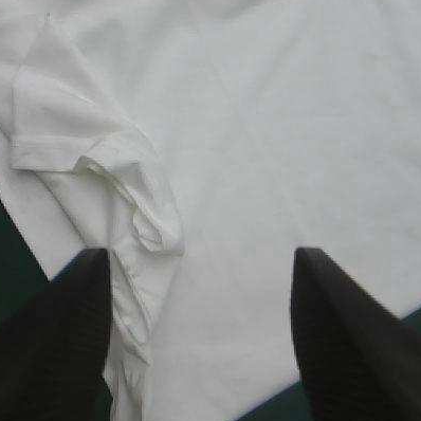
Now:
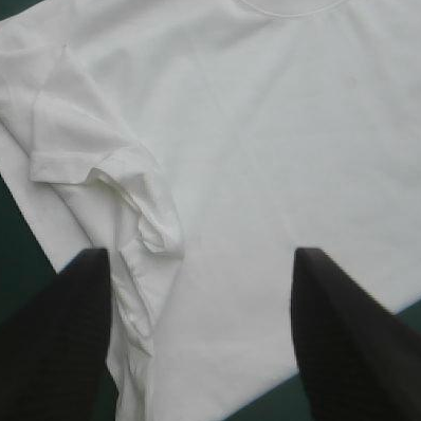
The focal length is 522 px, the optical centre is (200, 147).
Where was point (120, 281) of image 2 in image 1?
[114, 282]
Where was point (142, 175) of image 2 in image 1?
[137, 163]
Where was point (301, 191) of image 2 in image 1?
[312, 181]
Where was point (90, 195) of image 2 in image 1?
[79, 184]
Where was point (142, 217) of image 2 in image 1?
[137, 210]
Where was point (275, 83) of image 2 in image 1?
[285, 59]
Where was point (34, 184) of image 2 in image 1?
[16, 172]
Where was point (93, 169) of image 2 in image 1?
[82, 157]
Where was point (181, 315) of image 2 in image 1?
[180, 316]
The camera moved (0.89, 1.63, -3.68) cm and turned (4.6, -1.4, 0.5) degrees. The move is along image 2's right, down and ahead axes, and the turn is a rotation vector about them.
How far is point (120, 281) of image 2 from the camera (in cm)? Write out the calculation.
Same point in image 1: (114, 282)
Lens distortion: small
Without the rotation = (114, 282) rotated by (-4.6, 1.4, -0.5) degrees = (127, 328)
Shift in y = 328 - 281 = 47 px
Pixels from centre = 328 - 147 = 181 px
Depth = (focal length * move down - pixels from centre * move ahead) / shift = (522 * 1.63 - 181 * (-3.68)) / 47 = (850.86 - (-666.08)) / 47 = 1516.94 / 47 = 32.3 cm
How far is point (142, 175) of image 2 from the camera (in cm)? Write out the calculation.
Same point in image 1: (137, 163)
Lens distortion: small
Without the rotation = (137, 163) rotated by (-4.6, 1.4, -0.5) degrees = (150, 206)
Shift in y = 206 - 175 = 31 px
Pixels from centre = 206 - 147 = 59 px
Depth = (focal length * move down - pixels from centre * move ahead) / shift = (522 * 1.63 - 59 * (-3.68)) / 31 = (850.86 - (-217.12)) / 31 = 1067.98 / 31 = 34.5 cm
